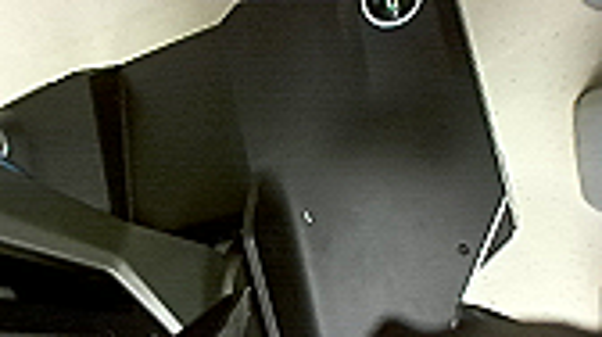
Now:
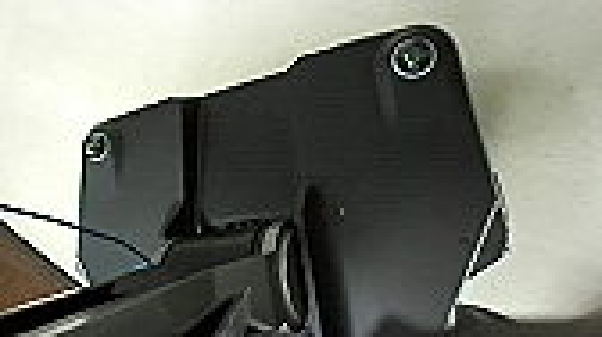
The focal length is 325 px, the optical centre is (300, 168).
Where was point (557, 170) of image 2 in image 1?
[526, 39]
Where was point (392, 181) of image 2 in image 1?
[334, 113]
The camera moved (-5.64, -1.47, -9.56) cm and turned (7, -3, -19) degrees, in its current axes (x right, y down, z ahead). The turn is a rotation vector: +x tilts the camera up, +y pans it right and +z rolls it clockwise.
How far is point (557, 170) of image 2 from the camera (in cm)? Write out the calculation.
Same point in image 1: (526, 39)
Lens distortion: small
With the camera's turn undone = (526, 39) rotated by (-7, 3, 19) degrees = (570, 161)
Parallax in x = 570 − 557 = 13 px
Pixels from centre = 570 − 300 = 270 px
Depth = (focal length × move right − pixels from centre × move ahead) / parallax = (325 × (-5.64) − 270 × (-9.56)) / 13 = (-1833 − (-2581.2)) / 13 = 748.2 / 13 = 57.6 cm
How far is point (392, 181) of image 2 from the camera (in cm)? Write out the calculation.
Same point in image 1: (334, 113)
Lens distortion: small
With the camera's turn undone = (334, 113) rotated by (-7, 3, 19) degrees = (360, 169)
Parallax in x = 360 − 392 = -32 px
Pixels from centre = 360 − 300 = 60 px
Depth = (focal length × move right − pixels from centre × move ahead) / parallax = (325 × (-5.64) − 60 × (-9.56)) / (-32) = (-1833 − (-573.6)) / (-32) = -1259.4 / (-32) = 39.4 cm
